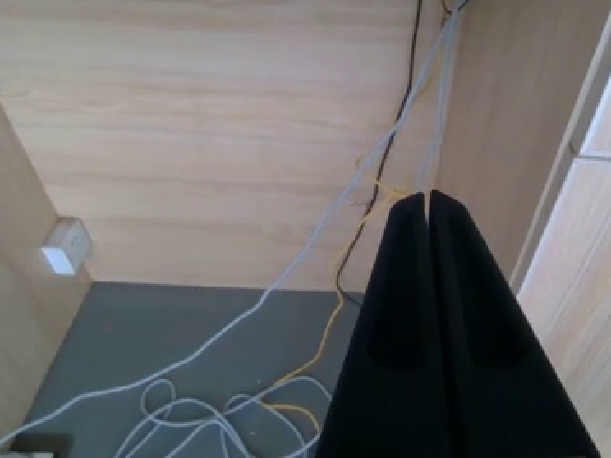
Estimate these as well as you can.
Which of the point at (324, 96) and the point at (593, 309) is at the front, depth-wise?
the point at (593, 309)

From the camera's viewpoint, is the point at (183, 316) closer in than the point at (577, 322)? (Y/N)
N

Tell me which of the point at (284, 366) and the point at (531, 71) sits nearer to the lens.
the point at (531, 71)

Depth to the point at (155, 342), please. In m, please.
1.163 m

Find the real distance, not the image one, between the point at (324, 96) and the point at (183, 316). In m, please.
0.590 m

